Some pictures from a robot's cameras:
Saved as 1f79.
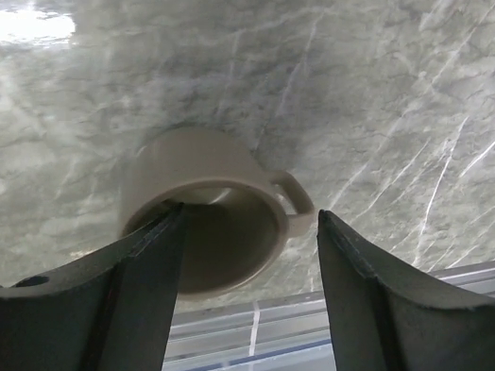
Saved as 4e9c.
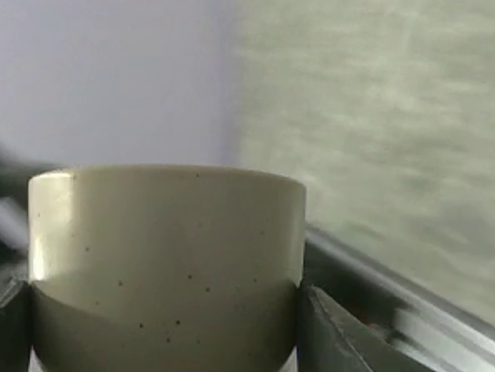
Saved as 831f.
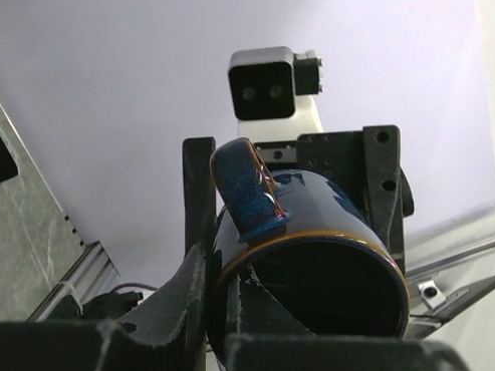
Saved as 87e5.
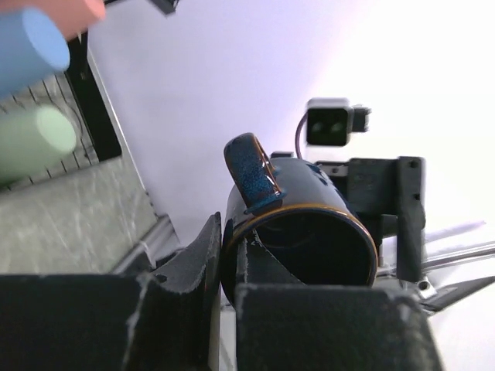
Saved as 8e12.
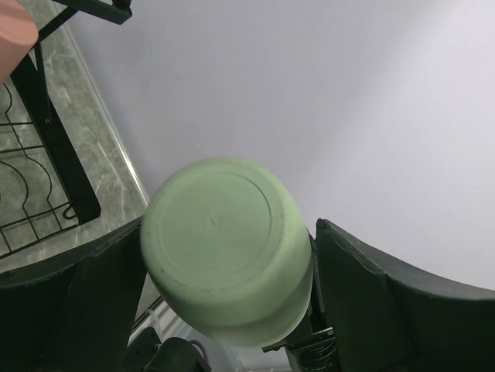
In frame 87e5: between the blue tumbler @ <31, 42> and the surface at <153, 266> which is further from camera surface at <153, 266>
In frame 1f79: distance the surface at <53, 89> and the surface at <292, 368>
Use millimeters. 315
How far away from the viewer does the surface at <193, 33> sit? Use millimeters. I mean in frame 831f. 726
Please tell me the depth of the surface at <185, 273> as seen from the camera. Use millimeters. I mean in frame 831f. 112
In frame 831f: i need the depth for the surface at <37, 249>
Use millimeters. 622
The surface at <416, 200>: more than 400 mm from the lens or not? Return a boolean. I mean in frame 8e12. true
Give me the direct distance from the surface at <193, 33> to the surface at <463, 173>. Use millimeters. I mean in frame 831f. 635
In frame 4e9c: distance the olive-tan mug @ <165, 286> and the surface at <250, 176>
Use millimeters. 27
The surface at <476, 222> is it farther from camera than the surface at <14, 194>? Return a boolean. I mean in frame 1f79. true
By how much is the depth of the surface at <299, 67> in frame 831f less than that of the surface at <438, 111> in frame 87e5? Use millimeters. 501
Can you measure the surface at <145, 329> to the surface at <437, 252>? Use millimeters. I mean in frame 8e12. 538
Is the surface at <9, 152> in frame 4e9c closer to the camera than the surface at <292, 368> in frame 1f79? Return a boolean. false
